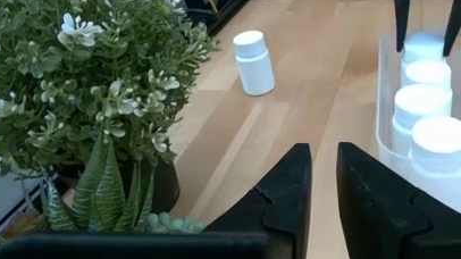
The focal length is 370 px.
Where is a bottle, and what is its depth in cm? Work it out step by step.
Location: (250, 47)
Edges: (247, 31), (260, 94)
Size in pixels = √((260 − 247)² + (94 − 31)²) = 64 px
Real size ≈ 7.9 cm
Distance from the camera = focal length × real size / size in pixels = 370 × 7.9 / 64 = 45.7 cm
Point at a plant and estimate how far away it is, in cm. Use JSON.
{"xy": [64, 52], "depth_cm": 21.0}
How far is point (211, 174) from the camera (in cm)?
35.9
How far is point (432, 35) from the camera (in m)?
0.35
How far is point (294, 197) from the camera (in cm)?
7.1
